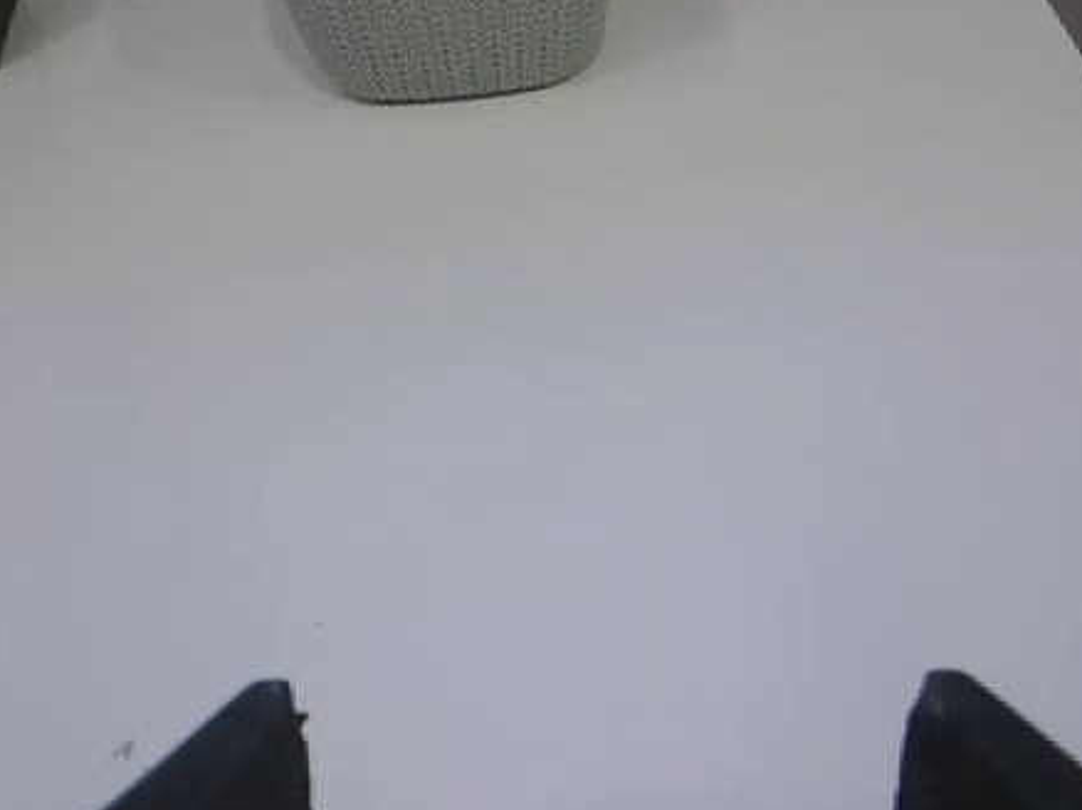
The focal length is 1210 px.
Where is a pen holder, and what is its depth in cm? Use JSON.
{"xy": [482, 20], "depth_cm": 49.9}
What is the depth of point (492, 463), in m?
0.405
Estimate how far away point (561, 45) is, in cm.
52.3
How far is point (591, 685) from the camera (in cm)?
35.4
